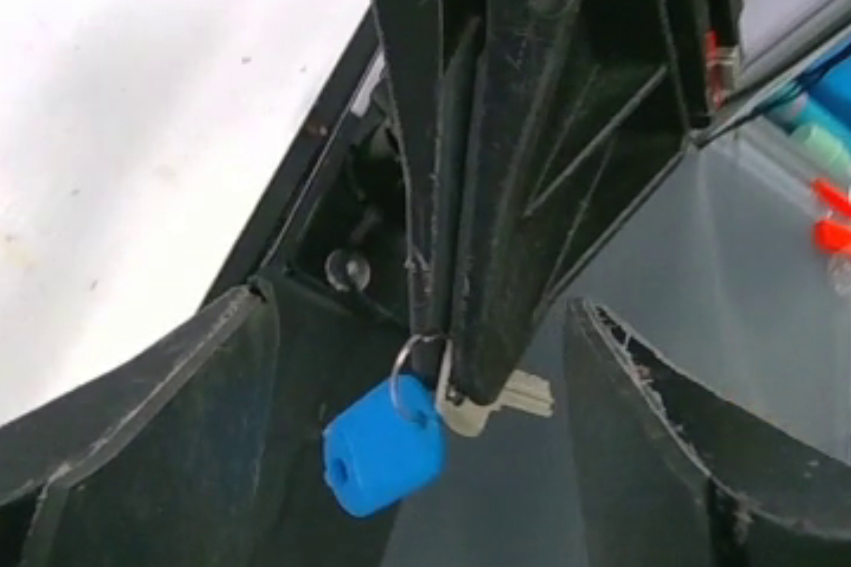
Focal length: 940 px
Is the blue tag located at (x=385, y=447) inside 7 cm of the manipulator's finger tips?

Yes

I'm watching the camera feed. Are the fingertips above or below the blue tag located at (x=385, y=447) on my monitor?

Above

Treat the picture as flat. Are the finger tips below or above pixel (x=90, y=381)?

Above

